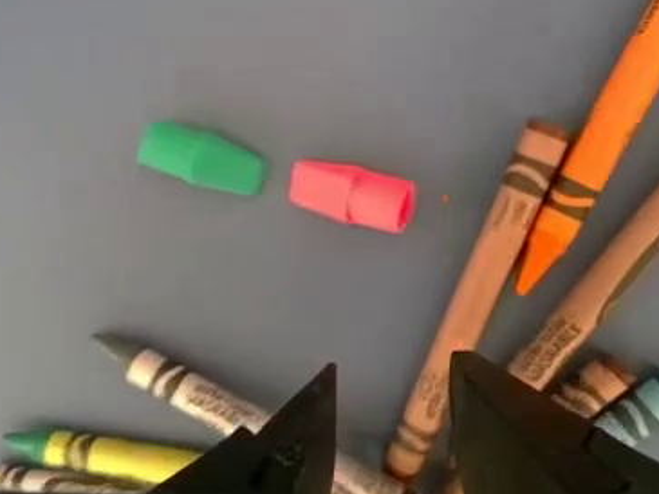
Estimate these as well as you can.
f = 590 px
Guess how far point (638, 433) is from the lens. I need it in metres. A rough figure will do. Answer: about 0.12 meters
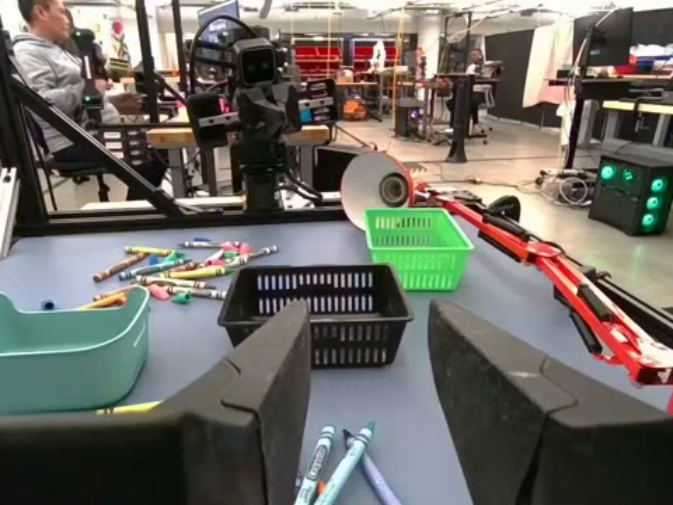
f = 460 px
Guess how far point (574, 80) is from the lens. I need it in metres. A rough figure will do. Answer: about 3.03 meters
